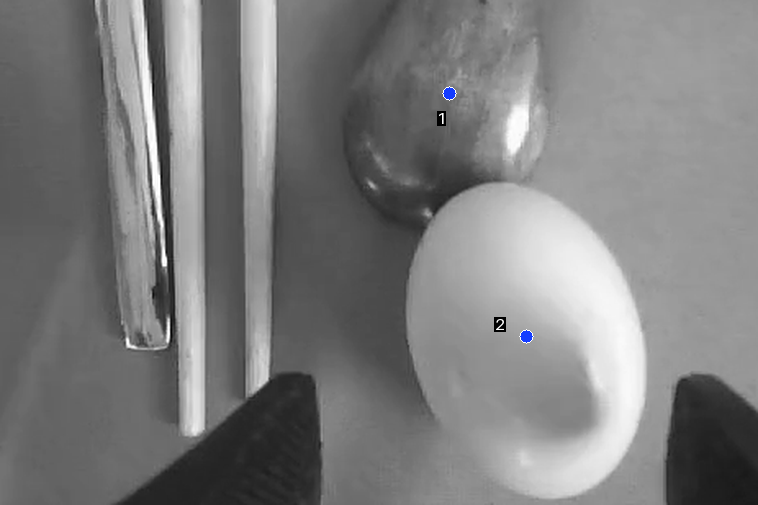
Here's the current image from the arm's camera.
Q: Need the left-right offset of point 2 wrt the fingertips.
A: Right by 0.5 centimetres
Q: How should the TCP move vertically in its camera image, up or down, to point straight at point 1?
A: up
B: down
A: A
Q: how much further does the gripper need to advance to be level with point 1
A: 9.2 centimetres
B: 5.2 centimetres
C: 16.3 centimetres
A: B
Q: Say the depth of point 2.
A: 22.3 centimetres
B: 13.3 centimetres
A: B
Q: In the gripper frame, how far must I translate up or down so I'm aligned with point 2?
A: Up by 0.7 centimetres
